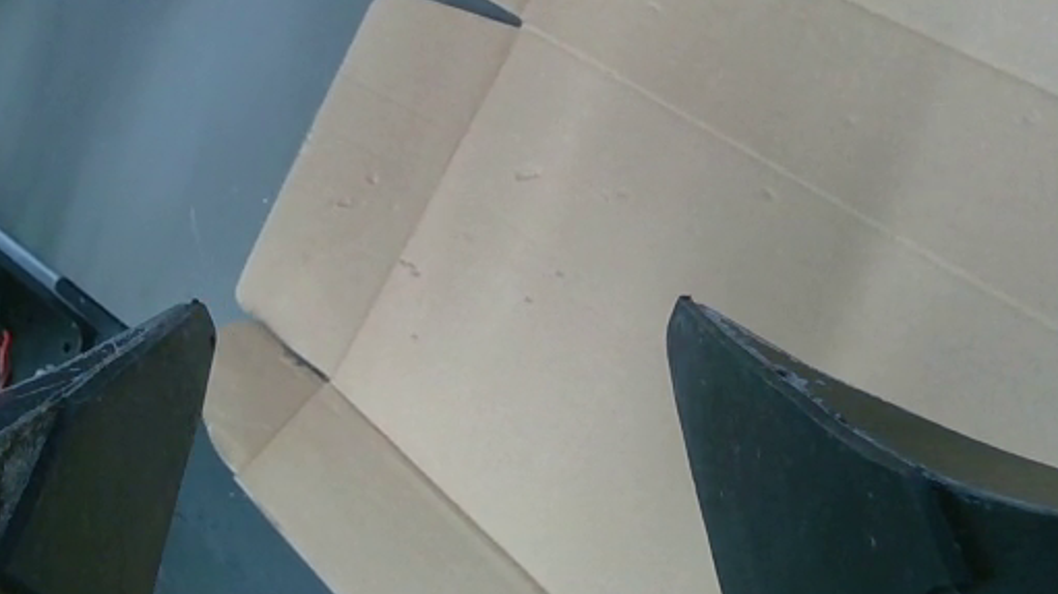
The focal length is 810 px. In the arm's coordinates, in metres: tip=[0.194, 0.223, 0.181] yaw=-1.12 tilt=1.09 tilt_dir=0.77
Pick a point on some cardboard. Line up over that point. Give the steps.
Cardboard: at (752, 114)
Going straight down, the gripper lands at: (680, 317)
Error right in the picture ≈ 0.029 m
Error up in the picture ≈ 0.071 m
Picture right, in the arm's axes = (cos(yaw), sin(yaw)) = (cos(-1.12), sin(-1.12)) = (0.436, -0.900)
Picture up, in the arm's axes = (-sin(yaw), cos(yaw)) = (0.900, 0.436)
Move = error right · picture right + error up · picture up = 0.029 · (0.436, -0.900) + 0.071 · (0.900, 0.436) = (0.077, 0.005) m
Target = tip + move = (0.194, 0.223) + (0.077, 0.005) = (0.271, 0.228) m
Distance to move = √(0.077² + 0.005²) = 0.077 m
Lined up already (within 0.02 m)? 0.077 ≥ 0.02, so no
